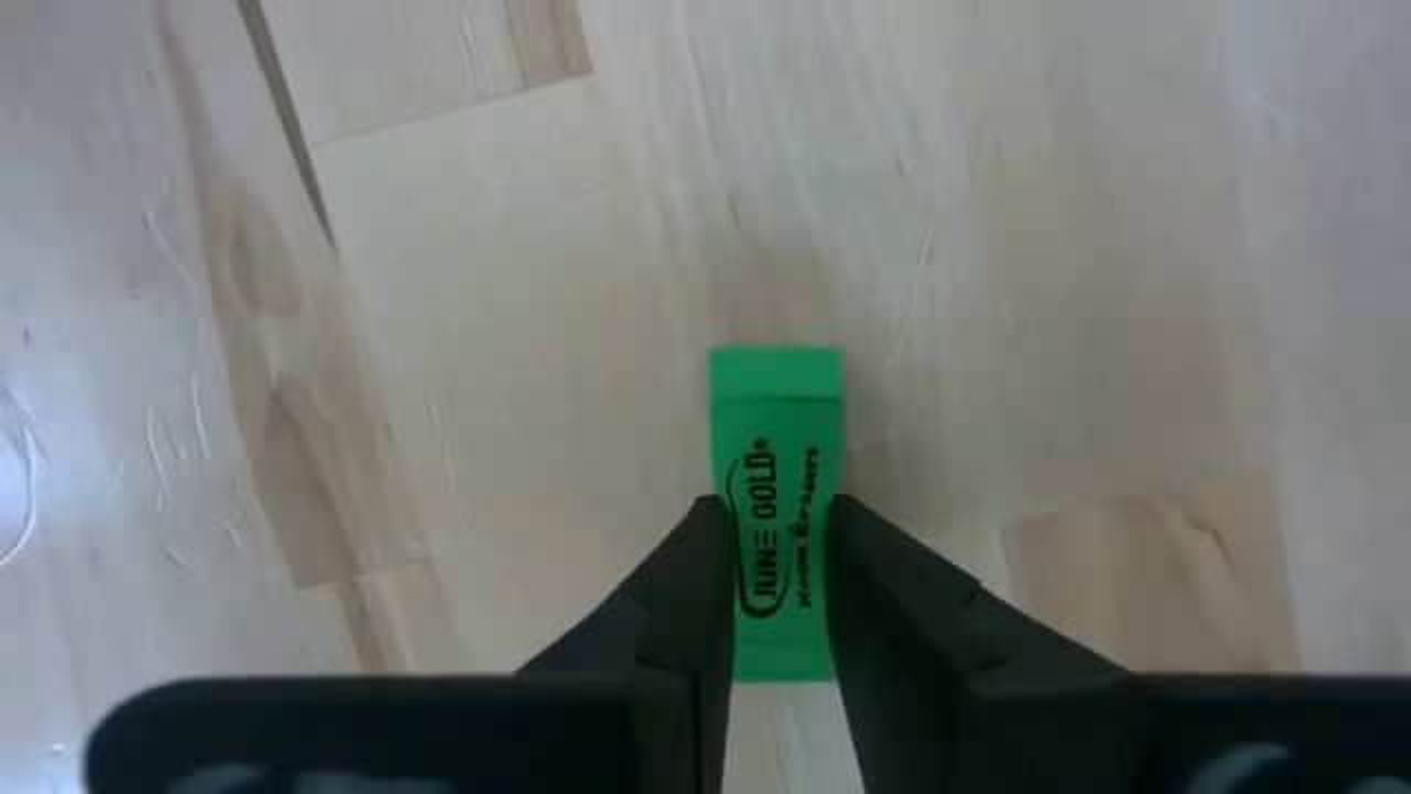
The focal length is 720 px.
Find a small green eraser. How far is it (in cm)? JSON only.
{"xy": [777, 477], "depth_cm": 9.2}
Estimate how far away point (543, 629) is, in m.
0.100
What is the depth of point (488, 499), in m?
0.097
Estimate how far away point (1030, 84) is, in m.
0.090
